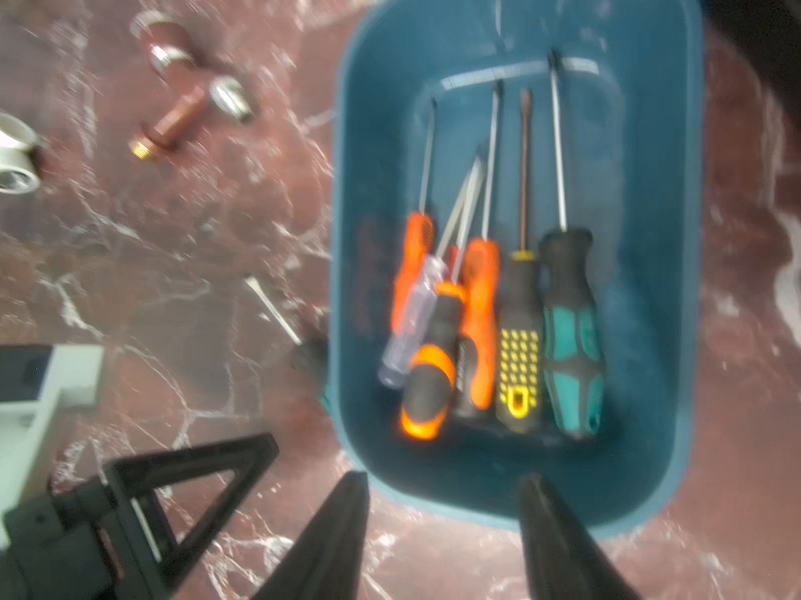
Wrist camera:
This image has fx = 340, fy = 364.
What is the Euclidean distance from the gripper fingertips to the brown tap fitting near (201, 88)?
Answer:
0.332 meters
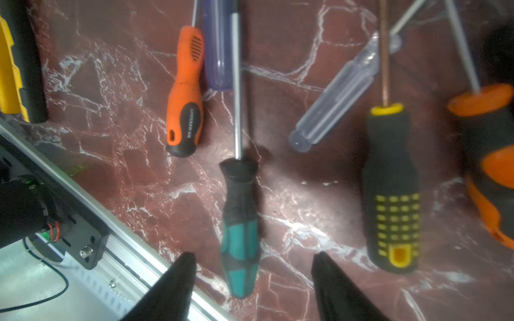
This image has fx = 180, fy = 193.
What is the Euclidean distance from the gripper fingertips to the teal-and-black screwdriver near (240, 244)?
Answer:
0.029 meters
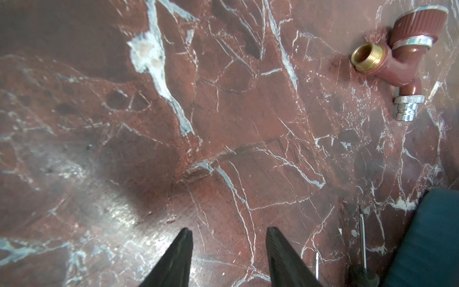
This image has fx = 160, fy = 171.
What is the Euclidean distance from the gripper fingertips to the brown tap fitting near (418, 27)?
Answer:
0.260 meters
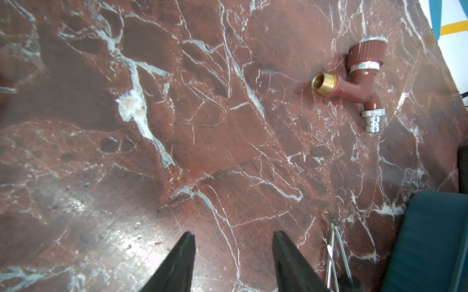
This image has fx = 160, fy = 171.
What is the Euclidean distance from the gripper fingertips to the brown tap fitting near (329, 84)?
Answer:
0.178 meters
